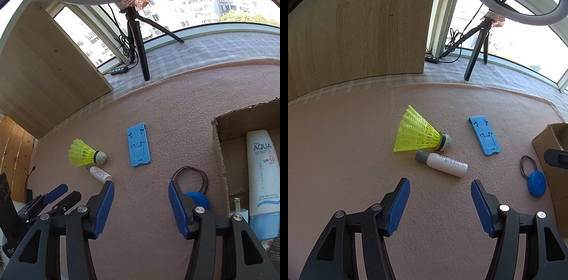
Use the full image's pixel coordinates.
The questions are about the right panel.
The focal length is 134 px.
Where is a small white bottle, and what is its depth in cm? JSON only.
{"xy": [446, 165], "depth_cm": 17.4}
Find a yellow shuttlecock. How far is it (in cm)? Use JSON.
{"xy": [418, 136], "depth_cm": 16.0}
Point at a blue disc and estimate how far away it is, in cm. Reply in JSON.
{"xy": [536, 186], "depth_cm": 18.7}
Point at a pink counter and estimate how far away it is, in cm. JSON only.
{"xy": [331, 160], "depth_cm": 15.7}
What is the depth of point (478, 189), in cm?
9.7
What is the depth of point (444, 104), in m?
0.251
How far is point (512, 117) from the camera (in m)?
0.280
